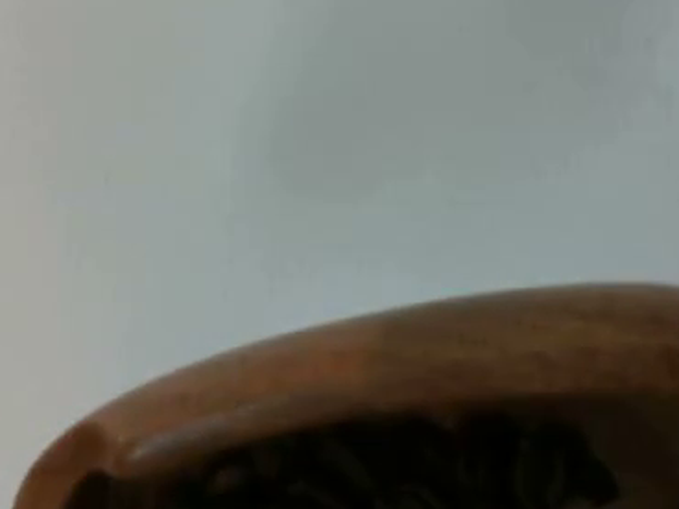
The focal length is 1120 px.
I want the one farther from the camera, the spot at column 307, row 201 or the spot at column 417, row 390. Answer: the spot at column 307, row 201
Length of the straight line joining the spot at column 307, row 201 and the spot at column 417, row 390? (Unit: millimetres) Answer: around 223 mm
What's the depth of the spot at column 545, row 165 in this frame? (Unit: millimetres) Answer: around 321 mm
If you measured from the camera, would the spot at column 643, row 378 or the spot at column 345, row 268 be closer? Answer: the spot at column 643, row 378
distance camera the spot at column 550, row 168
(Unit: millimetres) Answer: around 321 mm
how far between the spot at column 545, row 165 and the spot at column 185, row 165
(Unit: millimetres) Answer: around 106 mm
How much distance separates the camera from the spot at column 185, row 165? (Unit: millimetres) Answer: around 336 mm
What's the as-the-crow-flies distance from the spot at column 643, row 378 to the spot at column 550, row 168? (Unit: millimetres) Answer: around 221 mm
